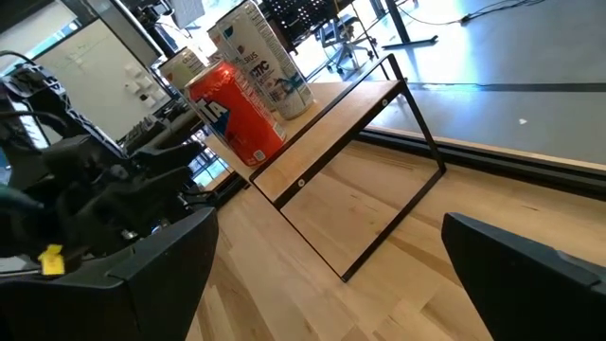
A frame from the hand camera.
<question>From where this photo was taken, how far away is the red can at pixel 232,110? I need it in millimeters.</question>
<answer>~335 mm.</answer>
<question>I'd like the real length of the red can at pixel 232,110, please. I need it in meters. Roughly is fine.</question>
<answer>~0.12 m.</answer>
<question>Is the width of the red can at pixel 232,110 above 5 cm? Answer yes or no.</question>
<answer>Yes.</answer>
